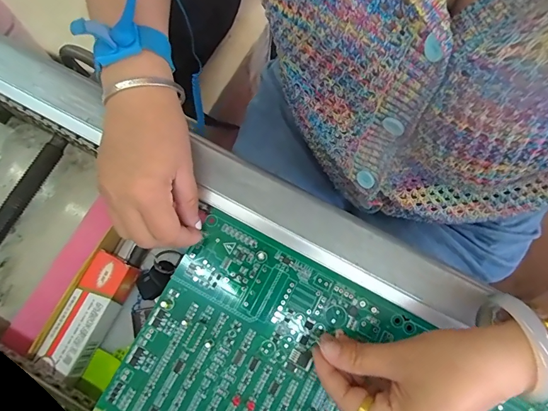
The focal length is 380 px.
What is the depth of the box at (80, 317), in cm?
35.7
